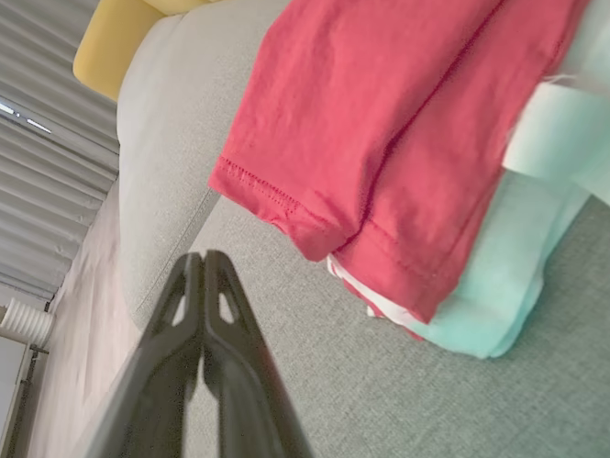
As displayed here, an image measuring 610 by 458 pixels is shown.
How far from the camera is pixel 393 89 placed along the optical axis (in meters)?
0.166

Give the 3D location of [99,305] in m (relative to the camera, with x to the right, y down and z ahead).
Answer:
(-1.065, 0.403, 2.205)

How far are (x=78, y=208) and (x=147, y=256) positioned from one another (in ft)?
11.093

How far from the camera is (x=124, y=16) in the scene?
236.9 cm

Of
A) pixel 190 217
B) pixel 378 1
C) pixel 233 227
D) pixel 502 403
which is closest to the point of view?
pixel 502 403

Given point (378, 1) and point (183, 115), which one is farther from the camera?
point (183, 115)

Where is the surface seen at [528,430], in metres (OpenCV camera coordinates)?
(0.061, 0.056, 0.140)

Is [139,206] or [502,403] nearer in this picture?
[502,403]

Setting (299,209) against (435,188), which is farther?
(299,209)

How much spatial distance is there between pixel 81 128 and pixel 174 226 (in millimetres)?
3239

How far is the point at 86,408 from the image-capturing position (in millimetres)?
1667

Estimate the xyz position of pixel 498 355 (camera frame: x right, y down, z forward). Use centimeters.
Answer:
(5.8, 3.9, 15.5)

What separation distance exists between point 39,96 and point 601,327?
3774mm

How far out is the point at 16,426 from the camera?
2605 mm

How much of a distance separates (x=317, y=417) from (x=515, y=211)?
0.109 metres

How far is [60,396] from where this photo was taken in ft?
6.896

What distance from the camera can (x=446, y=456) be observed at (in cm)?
15.3

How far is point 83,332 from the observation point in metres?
2.231

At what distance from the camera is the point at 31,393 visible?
8.784 ft

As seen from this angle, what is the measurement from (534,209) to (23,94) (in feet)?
12.381

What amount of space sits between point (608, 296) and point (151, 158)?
72.3 centimetres

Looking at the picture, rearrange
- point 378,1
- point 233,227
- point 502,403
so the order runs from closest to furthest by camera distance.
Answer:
point 502,403 < point 378,1 < point 233,227

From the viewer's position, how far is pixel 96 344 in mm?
1926
